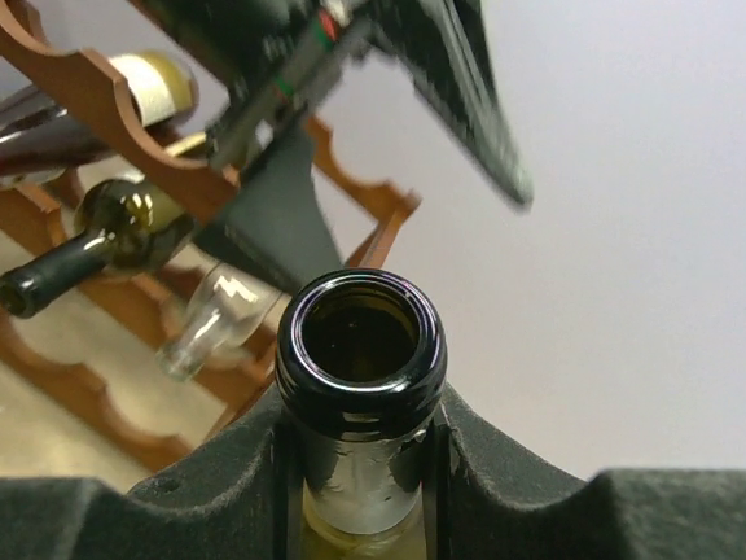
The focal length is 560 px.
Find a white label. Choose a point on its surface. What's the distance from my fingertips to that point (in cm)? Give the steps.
Where the fingertips would meet: pixel (364, 378), depth ≈ 15.0 cm
White label: pixel (148, 87), depth ≈ 48.4 cm
Forward = object depth − fingertip depth = 48.4 − 15.0 = 33.4 cm
Right of the fingertips ≈ -19.1 cm
Down from the fingertips ≈ -21.7 cm
Distance = √(forward² + right² + down²) = √(33.4² + (-19.1)² + (-21.7)²) = 44.2 cm
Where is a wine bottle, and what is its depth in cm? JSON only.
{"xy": [22, 141], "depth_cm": 38.5}
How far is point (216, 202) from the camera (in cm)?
34.5
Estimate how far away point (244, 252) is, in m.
0.235
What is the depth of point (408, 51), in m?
0.173
